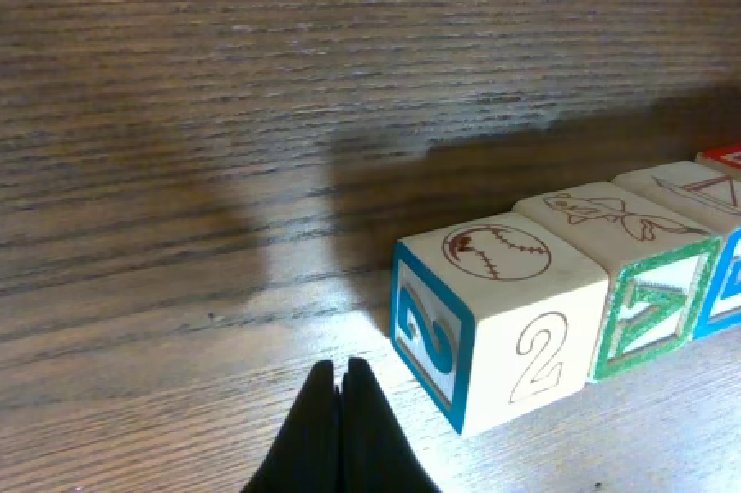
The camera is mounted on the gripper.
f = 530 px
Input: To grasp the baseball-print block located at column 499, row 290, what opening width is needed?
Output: 4.5 cm
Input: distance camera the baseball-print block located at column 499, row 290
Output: 9.1 cm
